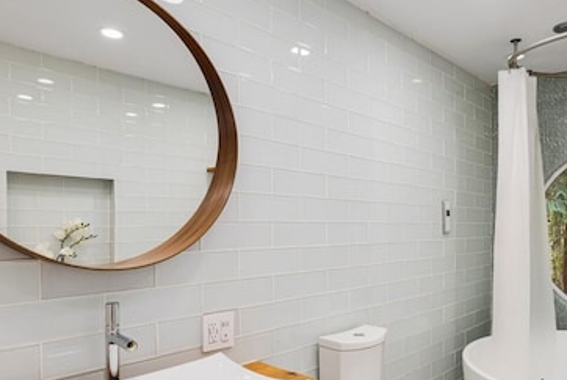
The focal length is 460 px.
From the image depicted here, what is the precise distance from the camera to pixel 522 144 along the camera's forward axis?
7.87ft

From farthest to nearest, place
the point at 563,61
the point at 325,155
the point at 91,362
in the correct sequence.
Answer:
the point at 563,61
the point at 325,155
the point at 91,362

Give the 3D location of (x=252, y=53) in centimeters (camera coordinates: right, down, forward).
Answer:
(-10, -53, 194)

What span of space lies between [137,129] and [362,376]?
4.41 ft

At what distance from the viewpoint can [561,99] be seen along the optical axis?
315 centimetres

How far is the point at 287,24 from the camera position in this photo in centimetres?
208

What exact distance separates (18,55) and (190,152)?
0.54 m

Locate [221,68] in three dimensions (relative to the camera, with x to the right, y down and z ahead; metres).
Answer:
(-0.22, -0.45, 1.84)

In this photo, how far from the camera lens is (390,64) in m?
2.59

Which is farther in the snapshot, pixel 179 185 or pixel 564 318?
pixel 564 318

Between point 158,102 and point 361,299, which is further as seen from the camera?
point 361,299

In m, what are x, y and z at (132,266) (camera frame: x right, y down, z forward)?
(-0.46, 0.25, 1.50)

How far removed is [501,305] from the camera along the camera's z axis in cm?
236

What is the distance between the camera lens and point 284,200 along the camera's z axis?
198cm

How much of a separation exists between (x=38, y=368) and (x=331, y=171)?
1.37 meters

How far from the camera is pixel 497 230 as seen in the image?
8.03 feet

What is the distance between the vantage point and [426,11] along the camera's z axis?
2426 mm

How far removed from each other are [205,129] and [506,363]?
78.0 inches

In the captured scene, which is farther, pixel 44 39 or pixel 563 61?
pixel 563 61

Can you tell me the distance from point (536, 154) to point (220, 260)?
1.94m

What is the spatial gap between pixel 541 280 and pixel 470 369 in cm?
76

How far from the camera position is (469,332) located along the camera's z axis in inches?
119

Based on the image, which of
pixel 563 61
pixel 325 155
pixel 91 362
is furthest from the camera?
pixel 563 61
